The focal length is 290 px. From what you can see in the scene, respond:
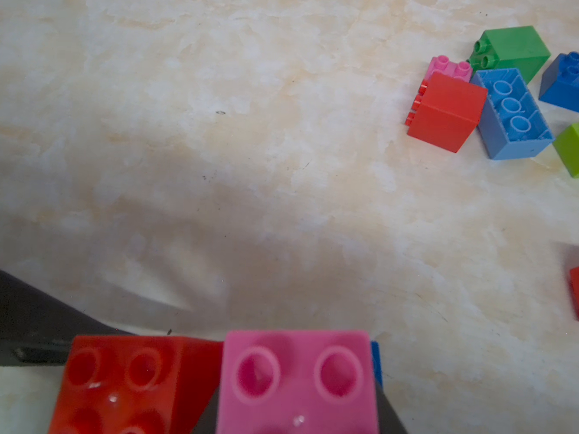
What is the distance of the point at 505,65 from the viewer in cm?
21.4

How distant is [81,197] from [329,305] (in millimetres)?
193

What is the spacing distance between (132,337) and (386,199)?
0.17 m

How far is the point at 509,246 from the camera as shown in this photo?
186 millimetres

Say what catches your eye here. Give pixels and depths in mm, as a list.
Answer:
- loose bricks (510, 111): 200 mm

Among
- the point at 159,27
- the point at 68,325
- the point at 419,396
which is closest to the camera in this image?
the point at 68,325

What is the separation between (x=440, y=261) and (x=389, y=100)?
0.13 metres

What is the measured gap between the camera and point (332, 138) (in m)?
0.23

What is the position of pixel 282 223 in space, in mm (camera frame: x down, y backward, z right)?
(4, -202, -4)

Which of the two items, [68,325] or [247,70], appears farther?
[247,70]

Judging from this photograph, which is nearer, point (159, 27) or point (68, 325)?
point (68, 325)

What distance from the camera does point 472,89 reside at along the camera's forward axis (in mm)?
197

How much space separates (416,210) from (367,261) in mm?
50

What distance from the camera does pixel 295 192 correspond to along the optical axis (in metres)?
0.21

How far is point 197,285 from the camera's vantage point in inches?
7.42

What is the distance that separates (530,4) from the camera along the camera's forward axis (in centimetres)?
27.6

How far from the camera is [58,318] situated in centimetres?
11.4

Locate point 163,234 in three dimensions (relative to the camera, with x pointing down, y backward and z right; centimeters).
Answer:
(1.1, -20.3, -8.6)
